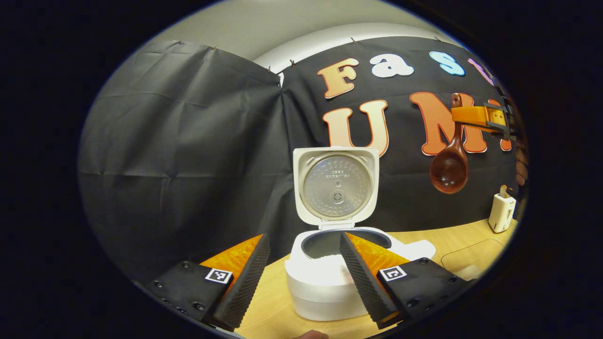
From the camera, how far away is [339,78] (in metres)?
0.686

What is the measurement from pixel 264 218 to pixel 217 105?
0.709 meters

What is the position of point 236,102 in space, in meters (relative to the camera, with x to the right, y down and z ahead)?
(-0.359, -0.435, 0.704)

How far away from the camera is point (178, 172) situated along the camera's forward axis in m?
0.453

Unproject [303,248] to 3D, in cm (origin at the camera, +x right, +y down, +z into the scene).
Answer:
(0.4, 18.5, 27.6)

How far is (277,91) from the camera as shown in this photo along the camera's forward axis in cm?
98.7

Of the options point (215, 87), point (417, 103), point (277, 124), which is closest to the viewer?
point (417, 103)

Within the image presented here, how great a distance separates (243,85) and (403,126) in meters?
0.920

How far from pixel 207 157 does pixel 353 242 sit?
64.0 centimetres

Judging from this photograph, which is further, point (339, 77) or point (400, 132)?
point (339, 77)

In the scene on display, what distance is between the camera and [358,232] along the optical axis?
359mm

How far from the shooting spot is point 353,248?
0.356 ft

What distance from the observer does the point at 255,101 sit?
806mm

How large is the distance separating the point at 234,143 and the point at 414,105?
2.762 feet

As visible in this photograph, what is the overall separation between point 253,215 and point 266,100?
0.802 meters

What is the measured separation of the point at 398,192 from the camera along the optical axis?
21.32 inches

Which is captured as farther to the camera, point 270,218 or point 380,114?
point 270,218

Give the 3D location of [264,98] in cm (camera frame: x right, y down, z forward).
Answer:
(-24.6, -54.9, 87.0)

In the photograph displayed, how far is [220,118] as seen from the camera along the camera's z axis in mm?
616

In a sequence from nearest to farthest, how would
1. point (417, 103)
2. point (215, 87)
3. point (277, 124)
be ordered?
point (417, 103)
point (215, 87)
point (277, 124)

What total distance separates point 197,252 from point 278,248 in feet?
1.398

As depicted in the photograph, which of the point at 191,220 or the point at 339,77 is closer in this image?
the point at 191,220

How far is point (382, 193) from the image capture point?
0.588 m
